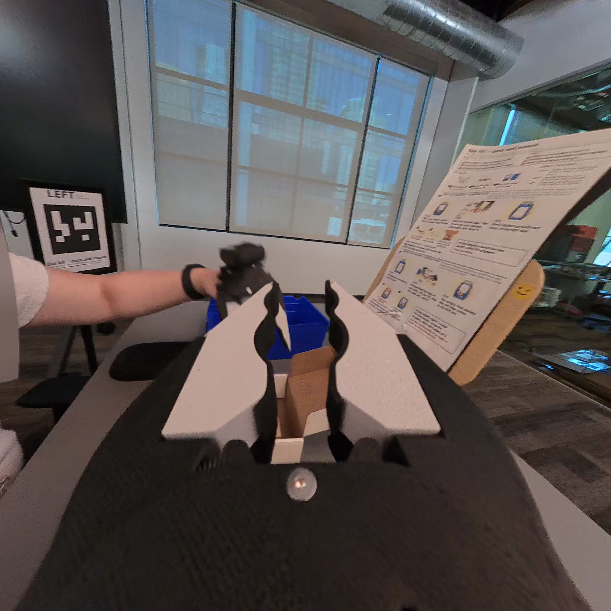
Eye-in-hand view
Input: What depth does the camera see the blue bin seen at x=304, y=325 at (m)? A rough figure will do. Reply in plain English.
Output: I'd say 0.6 m.
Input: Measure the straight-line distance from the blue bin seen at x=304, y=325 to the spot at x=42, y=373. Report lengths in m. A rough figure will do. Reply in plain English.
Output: Approximately 1.8 m.
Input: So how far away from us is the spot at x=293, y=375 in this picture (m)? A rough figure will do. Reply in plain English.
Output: It's 0.5 m away.
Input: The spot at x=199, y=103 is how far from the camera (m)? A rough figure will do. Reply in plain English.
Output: Estimated at 2.5 m.
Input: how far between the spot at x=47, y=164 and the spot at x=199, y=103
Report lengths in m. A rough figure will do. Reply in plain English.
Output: Approximately 1.9 m.
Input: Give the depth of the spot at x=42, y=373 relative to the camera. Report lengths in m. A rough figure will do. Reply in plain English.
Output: Around 1.5 m.
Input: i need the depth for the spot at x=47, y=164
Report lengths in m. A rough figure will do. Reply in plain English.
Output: It's 1.2 m away.
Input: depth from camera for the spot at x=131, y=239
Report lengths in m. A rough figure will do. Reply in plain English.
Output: The spot at x=131, y=239 sits about 2.6 m away.
